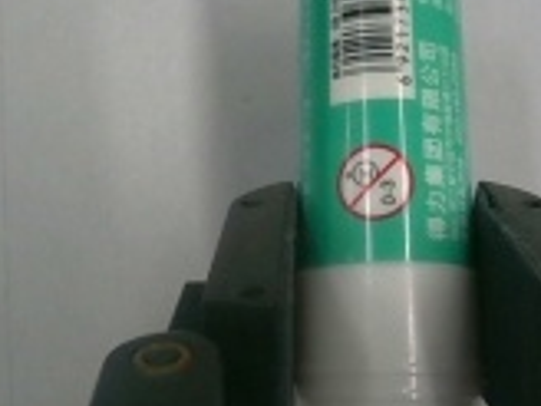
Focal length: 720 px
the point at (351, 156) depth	90 mm
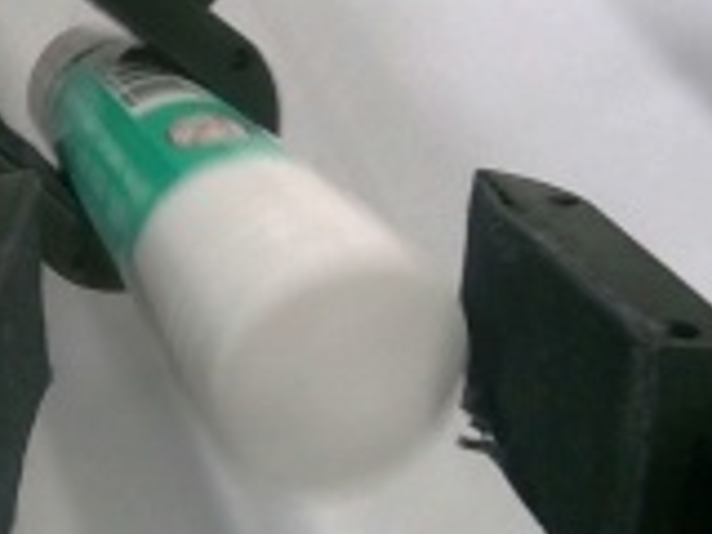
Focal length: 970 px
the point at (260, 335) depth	94 mm
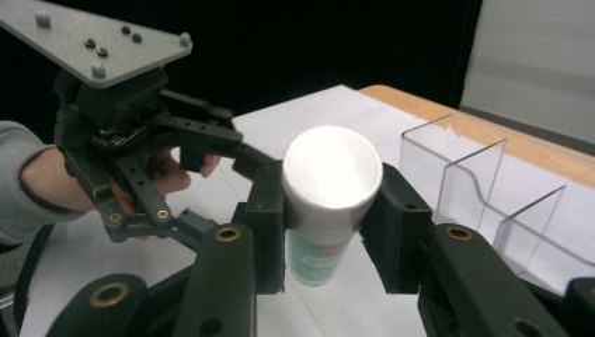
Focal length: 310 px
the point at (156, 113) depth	196 mm
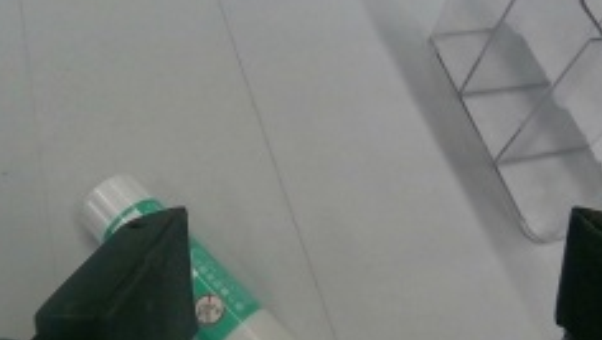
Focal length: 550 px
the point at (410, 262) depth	222 mm
